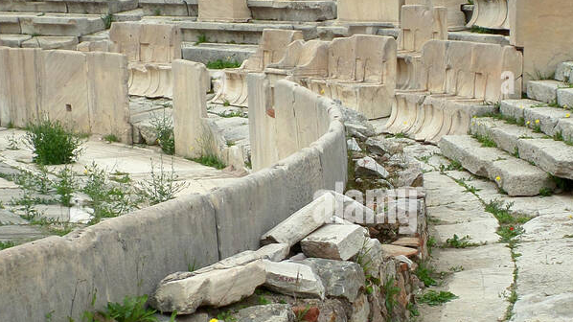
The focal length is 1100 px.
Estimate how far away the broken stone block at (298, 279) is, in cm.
502.7
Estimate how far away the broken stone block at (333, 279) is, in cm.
531.2
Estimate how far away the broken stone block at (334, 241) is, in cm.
555.5
